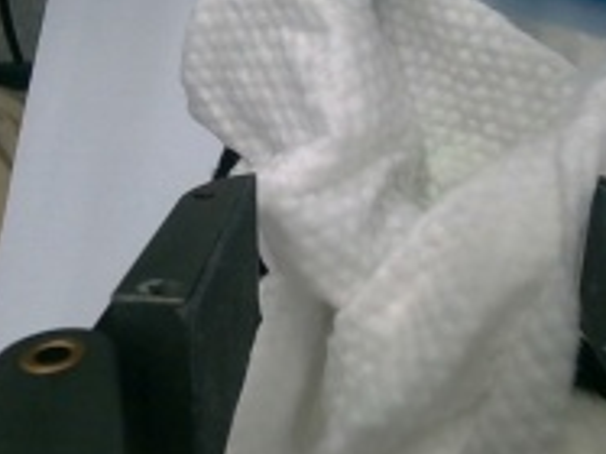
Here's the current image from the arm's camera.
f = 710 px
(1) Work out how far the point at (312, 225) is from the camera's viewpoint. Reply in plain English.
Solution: 10.4 centimetres, roughly.
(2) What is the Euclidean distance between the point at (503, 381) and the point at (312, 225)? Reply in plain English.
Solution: Close to 3.4 centimetres.
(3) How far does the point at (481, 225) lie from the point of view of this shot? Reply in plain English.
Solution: About 9.5 centimetres.
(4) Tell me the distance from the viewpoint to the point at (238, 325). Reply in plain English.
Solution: Looks like 8.9 centimetres.
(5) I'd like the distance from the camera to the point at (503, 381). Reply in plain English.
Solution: Estimated at 9.5 centimetres.
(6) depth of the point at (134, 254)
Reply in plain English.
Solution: 26.2 centimetres from the camera.
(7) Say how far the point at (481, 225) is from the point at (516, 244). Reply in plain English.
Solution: I get 0.5 centimetres.
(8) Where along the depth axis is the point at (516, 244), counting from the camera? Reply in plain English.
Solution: 9.4 centimetres.
